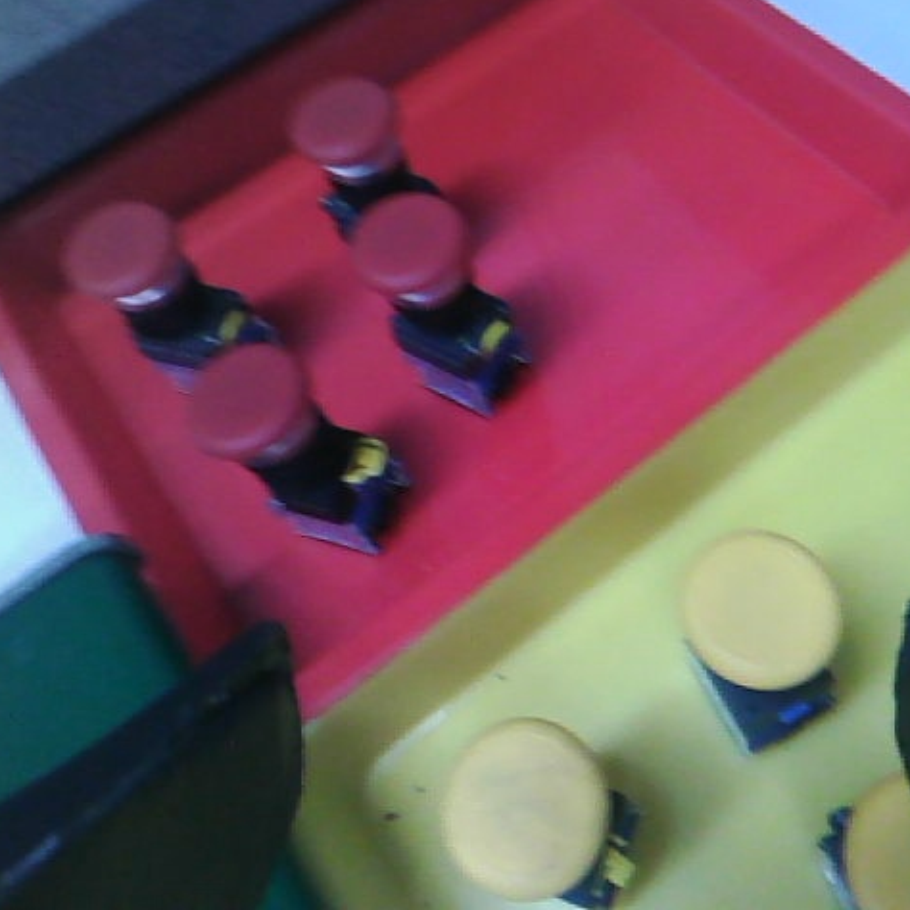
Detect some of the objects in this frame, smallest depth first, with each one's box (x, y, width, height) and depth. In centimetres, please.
bottle with yellow cap: [442, 718, 199, 190], 20.8 cm
bottle with yellow cap: [682, 530, 159, 223], 22.1 cm
bottle with red cap: [190, 344, 221, 211], 26.9 cm
bottle with red cap: [61, 202, 215, 190], 30.4 cm
bottle with red cap: [351, 194, 179, 223], 31.6 cm
bottle with red cap: [288, 77, 150, 161], 31.8 cm

